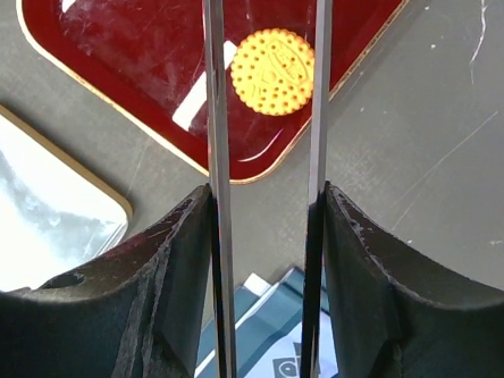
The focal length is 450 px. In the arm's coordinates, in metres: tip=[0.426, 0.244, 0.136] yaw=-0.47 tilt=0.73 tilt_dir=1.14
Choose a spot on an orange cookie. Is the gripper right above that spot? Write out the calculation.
Orange cookie: pixel (273, 65)
Going straight down, the gripper lands at: (275, 143)
Gap right in the picture: about -0.001 m
Gap up in the picture: about 0.044 m
Picture right, in the arm's axes = (cos(yaw), sin(yaw)) = (cos(-0.47), sin(-0.47)) = (0.892, -0.453)
Picture up, in the arm's axes = (-sin(yaw), cos(yaw)) = (0.453, 0.892)
Move = gap right * picture right + gap up * picture up = -0.001 * (0.892, -0.453) + 0.044 * (0.453, 0.892) = (0.019, 0.040) m
Goal = tip + move = (0.426, 0.244) + (0.019, 0.040) = (0.445, 0.284) m
Length of the move = sqrt(0.019^2 + 0.040^2) = 0.044 m
Lined up (within 0.02 m)? 0.044 >= 0.02, so no
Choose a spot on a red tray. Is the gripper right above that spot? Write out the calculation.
Red tray: pixel (109, 2)
Going straight down, the gripper lands at: (275, 143)
Gap right in the picture: about -0.094 m
Gap up in the picture: about 0.078 m
Picture right, in the arm's axes = (cos(yaw), sin(yaw)) = (cos(-0.47), sin(-0.47)) = (0.892, -0.453)
Picture up, in the arm's axes = (-sin(yaw), cos(yaw)) = (0.453, 0.892)
Move = gap right * picture right + gap up * picture up = -0.094 * (0.892, -0.453) + 0.078 * (0.453, 0.892) = (-0.049, 0.112) m
Goal = tip + move = (0.426, 0.244) + (-0.049, 0.112) = (0.377, 0.356) m
Length of the move = sqrt((-0.049)^2 + 0.112^2) = 0.122 m
Lined up (within 0.02 m)? 0.122 >= 0.02, so no
